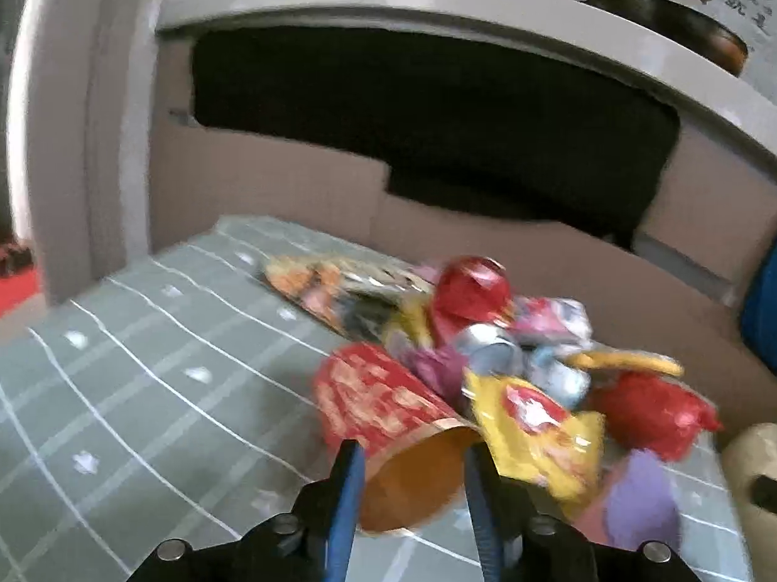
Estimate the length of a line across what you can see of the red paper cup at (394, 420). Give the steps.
True size ≈ 9.1 cm
Edges: (364, 343), (433, 515)
Size in pixels = √((433 − 364)² + (515 − 343)²) = 185 px
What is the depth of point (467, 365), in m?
0.233
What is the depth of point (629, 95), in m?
0.275
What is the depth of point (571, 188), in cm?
34.0
